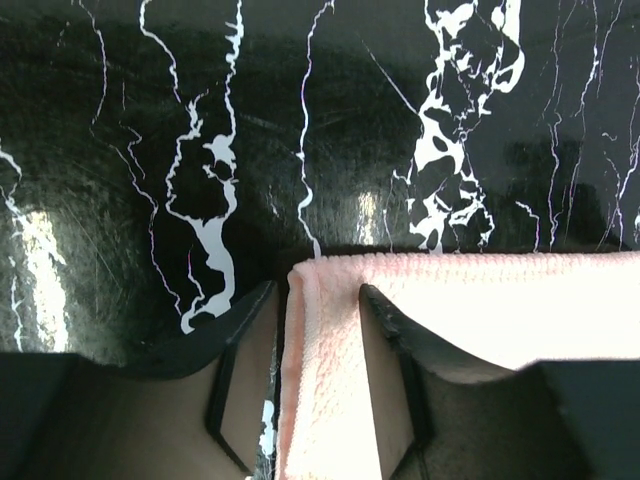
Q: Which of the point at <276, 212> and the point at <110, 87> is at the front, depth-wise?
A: The point at <110, 87>
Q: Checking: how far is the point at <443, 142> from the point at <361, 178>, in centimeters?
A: About 4.3 cm
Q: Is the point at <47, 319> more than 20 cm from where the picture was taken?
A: No
